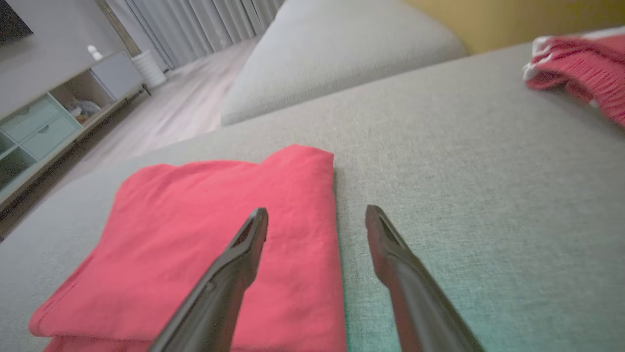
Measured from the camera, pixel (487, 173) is 160 millimetres away.
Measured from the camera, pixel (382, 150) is 205 millimetres away.
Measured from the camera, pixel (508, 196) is 145 millimetres away.
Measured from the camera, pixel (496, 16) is 390 millimetres away.
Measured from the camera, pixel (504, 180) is 152 millimetres away.
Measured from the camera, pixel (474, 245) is 132 millimetres away.
